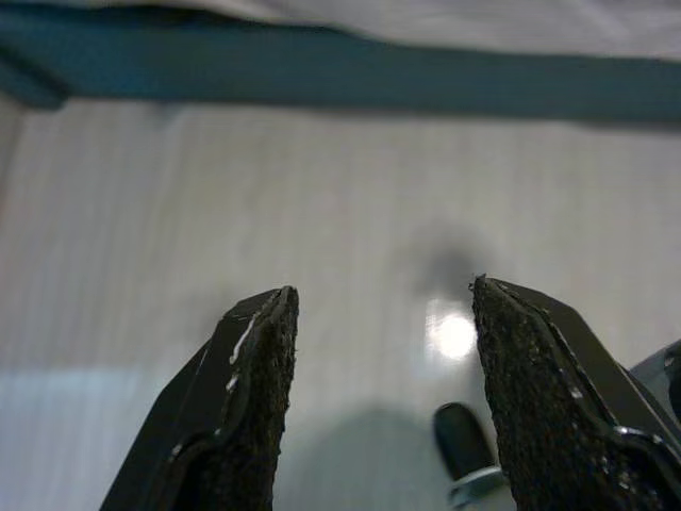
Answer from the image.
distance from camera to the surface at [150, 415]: 2.6 inches.
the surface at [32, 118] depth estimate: 31.9 inches.
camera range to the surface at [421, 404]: 24.4 inches.
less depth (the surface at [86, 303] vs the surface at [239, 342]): The surface at [239, 342].
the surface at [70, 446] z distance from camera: 25.6 inches.
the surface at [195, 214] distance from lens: 28.7 inches.
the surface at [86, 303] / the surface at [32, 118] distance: 15.4 inches.
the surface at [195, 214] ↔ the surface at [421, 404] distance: 18.5 inches.
